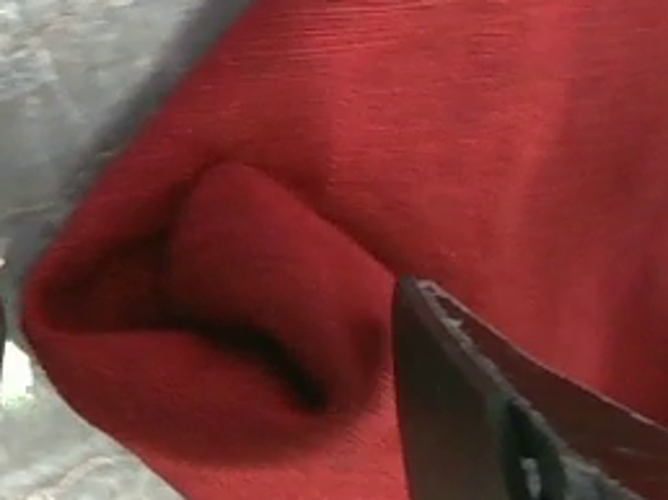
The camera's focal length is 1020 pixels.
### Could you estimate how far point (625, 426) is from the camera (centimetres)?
~9.8 cm

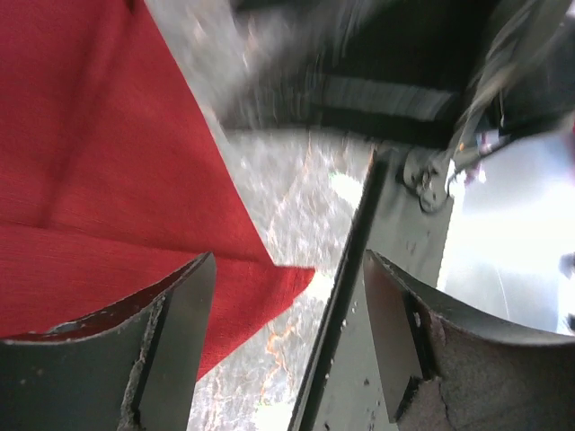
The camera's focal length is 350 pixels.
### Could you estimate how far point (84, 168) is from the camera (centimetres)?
~18.5 cm

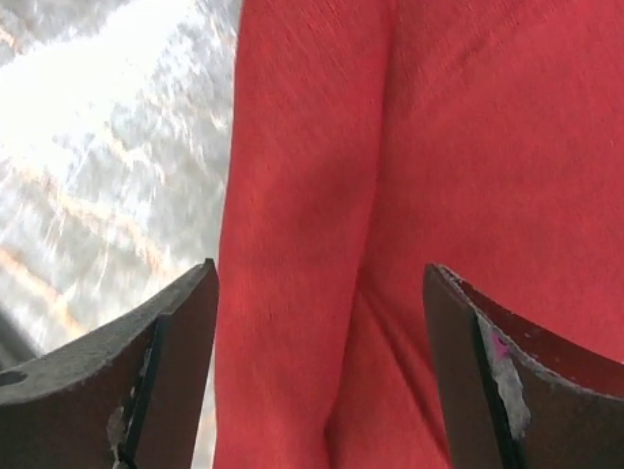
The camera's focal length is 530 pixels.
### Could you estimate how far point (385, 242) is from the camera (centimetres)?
~22.2 cm

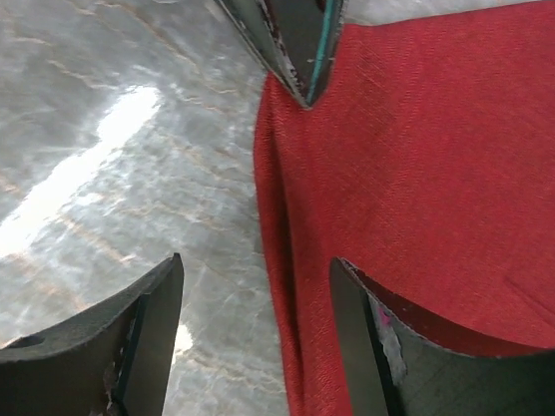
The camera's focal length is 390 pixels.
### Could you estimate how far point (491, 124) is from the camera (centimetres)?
~19.9 cm

